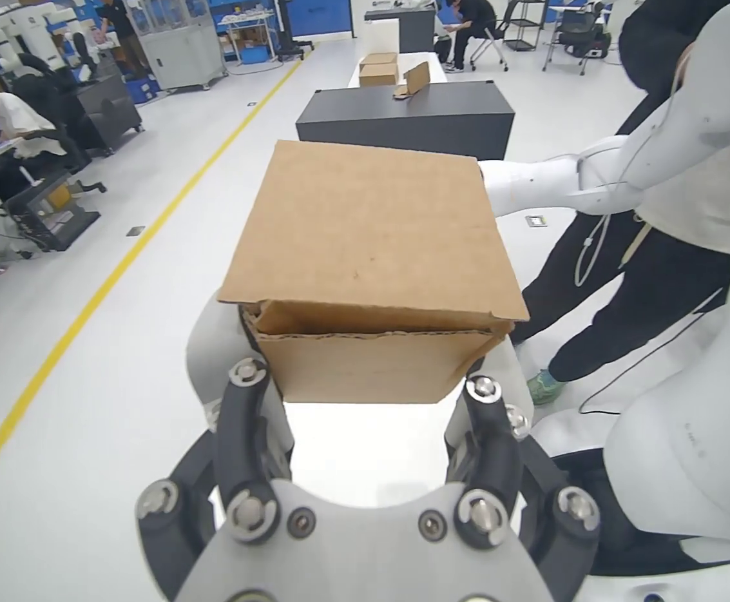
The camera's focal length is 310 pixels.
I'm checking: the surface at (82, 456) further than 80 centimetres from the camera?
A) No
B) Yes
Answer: B)
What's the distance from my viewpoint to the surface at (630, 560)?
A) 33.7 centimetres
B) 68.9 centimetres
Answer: B)
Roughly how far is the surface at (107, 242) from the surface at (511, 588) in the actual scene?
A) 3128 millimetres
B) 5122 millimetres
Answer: A)
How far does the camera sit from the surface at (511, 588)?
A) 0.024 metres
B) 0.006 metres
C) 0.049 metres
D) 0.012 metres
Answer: C)
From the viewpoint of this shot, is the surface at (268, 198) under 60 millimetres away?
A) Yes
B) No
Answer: B)
